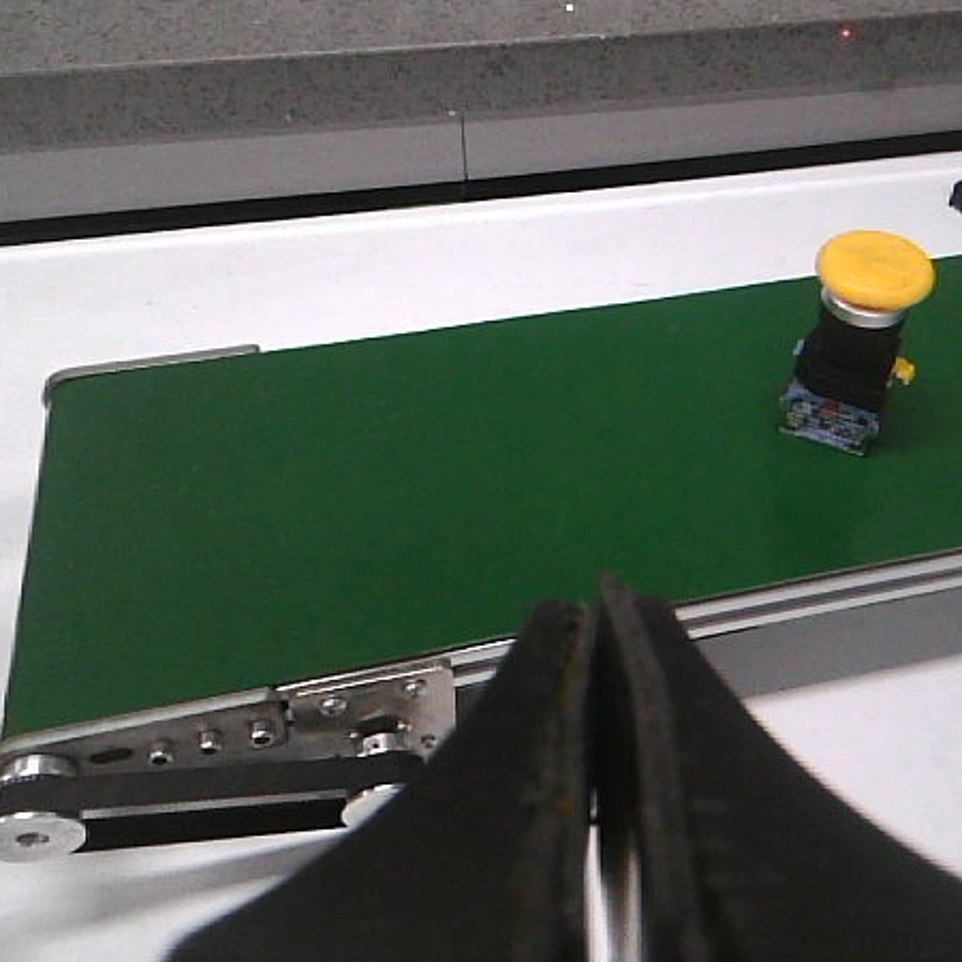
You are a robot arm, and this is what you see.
The yellow button at (869,270) is approximately 4 cm in width.
